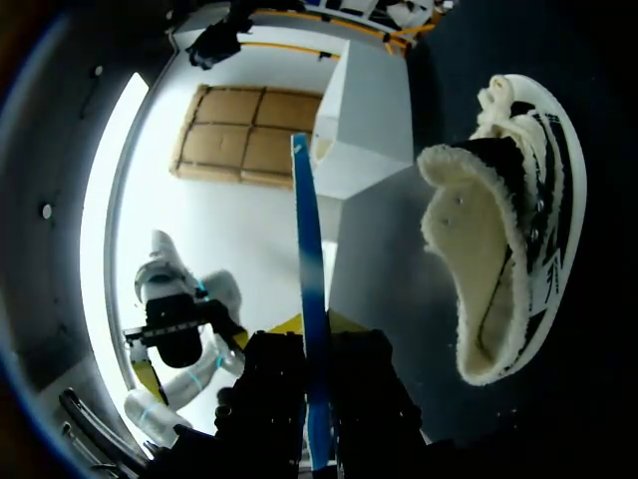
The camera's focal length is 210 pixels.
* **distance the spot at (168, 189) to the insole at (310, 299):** 179 centimeters
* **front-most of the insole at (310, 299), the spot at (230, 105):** the insole at (310, 299)
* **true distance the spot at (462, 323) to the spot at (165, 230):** 181 centimeters
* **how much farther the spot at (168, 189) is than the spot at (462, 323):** 121 centimeters
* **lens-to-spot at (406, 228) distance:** 33 centimeters
